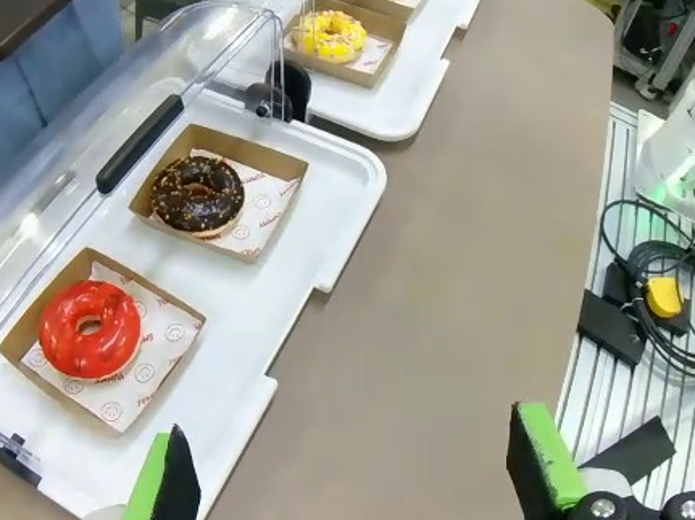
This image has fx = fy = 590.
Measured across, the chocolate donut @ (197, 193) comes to 9.0 cm.
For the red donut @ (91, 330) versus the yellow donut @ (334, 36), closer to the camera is the red donut.
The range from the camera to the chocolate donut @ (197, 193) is 57.4 cm.
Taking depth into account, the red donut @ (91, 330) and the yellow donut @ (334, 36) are 47.7 cm apart.
